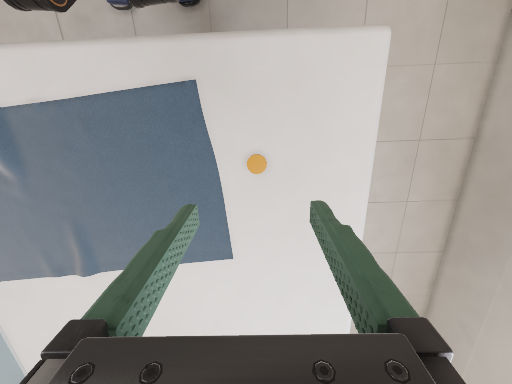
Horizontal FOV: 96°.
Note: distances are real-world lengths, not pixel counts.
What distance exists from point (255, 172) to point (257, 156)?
2.3cm

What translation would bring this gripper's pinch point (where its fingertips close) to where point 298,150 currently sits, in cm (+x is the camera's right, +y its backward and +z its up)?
(6.1, -15.4, 7.3)

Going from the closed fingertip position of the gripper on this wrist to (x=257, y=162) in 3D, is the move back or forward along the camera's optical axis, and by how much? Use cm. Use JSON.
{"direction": "forward", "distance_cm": 15.8}

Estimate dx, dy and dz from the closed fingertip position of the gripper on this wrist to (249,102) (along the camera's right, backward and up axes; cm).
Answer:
(-0.7, -13.4, 13.3)

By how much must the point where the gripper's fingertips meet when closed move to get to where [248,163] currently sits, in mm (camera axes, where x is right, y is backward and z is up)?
(-9, -158, 56)

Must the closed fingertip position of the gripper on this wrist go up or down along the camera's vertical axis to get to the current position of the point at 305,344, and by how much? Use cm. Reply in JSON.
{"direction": "down", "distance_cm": 2.1}

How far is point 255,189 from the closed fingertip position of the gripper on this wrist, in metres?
0.176

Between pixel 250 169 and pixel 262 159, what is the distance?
0.074ft

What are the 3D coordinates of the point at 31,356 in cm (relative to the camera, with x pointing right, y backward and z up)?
(-46.9, -47.8, -34.3)

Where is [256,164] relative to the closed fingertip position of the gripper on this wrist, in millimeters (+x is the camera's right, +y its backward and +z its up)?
(2, -159, 54)

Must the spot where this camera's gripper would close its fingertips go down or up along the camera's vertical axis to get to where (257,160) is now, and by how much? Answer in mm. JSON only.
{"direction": "up", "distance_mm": 60}

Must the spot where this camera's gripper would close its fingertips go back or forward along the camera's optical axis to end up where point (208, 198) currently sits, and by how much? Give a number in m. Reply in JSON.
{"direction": "forward", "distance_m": 0.180}

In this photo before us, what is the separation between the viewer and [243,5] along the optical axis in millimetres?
874

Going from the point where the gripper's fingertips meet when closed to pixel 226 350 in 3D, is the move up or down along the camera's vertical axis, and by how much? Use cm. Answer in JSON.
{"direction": "down", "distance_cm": 2.2}

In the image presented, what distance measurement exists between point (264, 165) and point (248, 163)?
0.023 meters

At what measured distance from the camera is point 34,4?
20.95 inches

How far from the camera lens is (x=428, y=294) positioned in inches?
52.24

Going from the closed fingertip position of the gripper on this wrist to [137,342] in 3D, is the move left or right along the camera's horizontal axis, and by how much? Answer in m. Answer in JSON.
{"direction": "left", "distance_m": 0.027}

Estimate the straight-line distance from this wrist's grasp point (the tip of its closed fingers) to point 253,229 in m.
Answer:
0.203

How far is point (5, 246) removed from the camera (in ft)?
1.262
